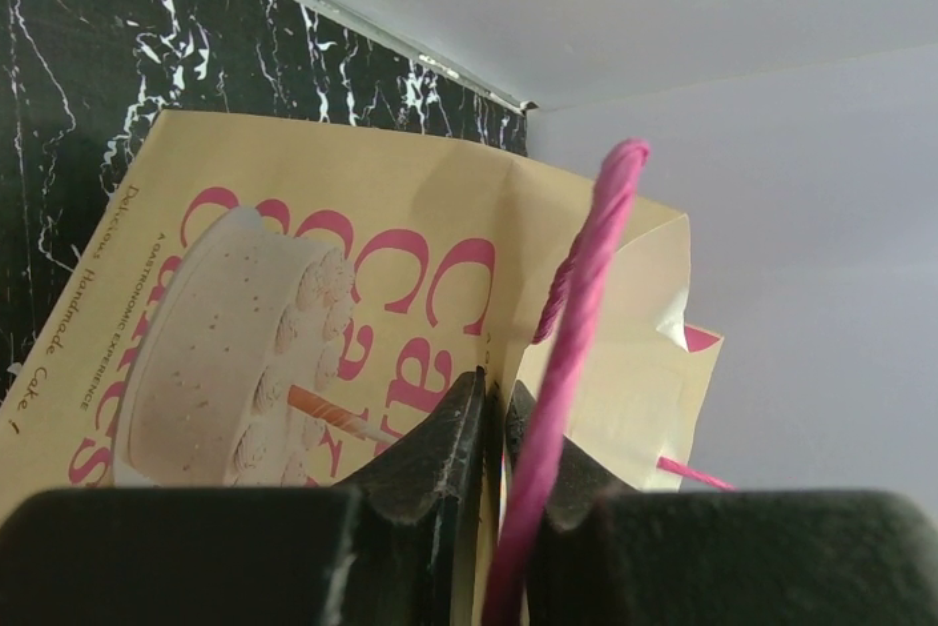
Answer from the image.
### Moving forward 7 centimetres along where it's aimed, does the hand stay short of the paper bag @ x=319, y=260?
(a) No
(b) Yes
a

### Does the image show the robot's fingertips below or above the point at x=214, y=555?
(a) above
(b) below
a

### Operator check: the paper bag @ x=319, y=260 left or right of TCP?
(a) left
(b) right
a

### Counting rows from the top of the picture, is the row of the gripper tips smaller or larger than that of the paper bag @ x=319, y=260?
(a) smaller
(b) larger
b

